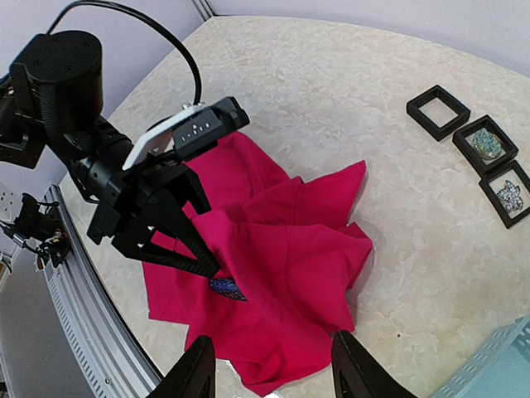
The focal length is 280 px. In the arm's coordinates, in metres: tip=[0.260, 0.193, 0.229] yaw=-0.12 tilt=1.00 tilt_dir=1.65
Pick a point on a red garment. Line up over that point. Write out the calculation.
Red garment: at (290, 249)
Where the gripper would land: (326, 347)
Gap right in the picture ≈ -0.018 m
Gap up in the picture ≈ 0.085 m
Picture right, in the arm's axes = (cos(yaw), sin(yaw)) = (cos(-0.12), sin(-0.12)) = (0.993, -0.120)
Picture up, in the arm's axes = (-sin(yaw), cos(yaw)) = (0.120, 0.993)
Move = gap right * picture right + gap up * picture up = -0.018 * (0.993, -0.120) + 0.085 * (0.120, 0.993) = (-0.008, 0.087) m
Target = tip + move = (0.260, 0.193) + (-0.008, 0.087) = (0.252, 0.280) m
Length of the move = sqrt((-0.008)^2 + 0.087^2) = 0.087 m
Lined up already (within 0.02 m)? 0.087 >= 0.02, so no
